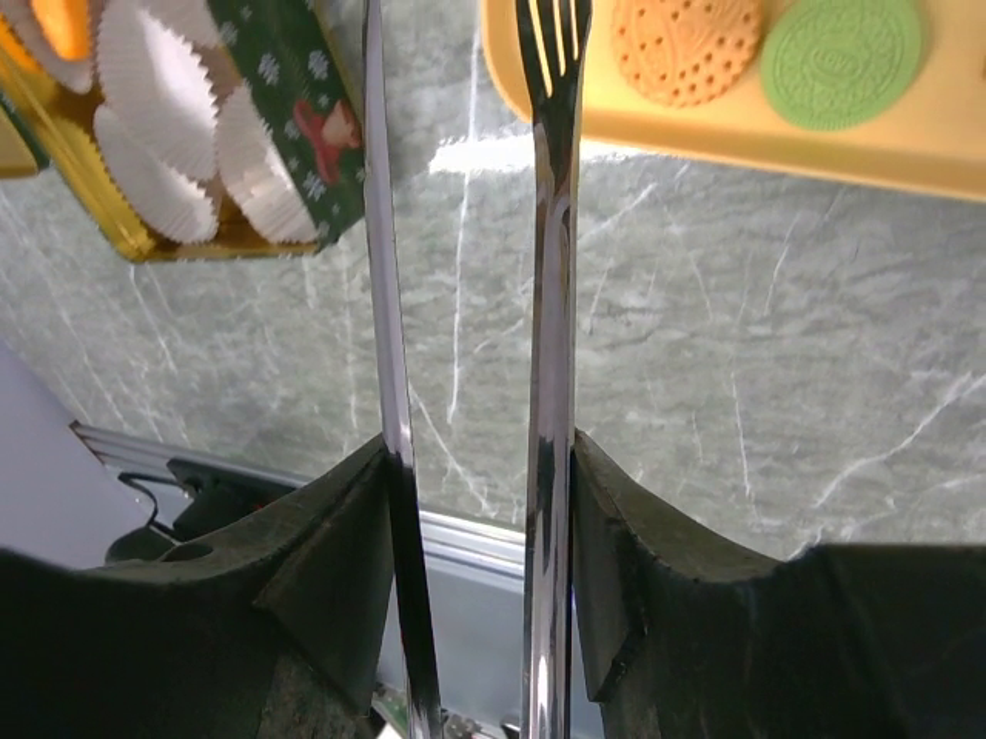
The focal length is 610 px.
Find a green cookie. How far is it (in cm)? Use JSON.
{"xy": [841, 59], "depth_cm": 18.4}
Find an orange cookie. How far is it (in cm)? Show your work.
Location: (687, 37)
Edge pixels: (613, 53), (757, 53)
Span in pixels = 757 - 613 = 144 px
Physical span ≈ 4.6 cm
Distance from the camera = focal length * physical span / span in pixels = 610 * 4.6 / 144 = 19.5 cm
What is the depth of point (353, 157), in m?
0.282
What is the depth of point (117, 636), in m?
0.046
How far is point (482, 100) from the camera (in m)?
0.254
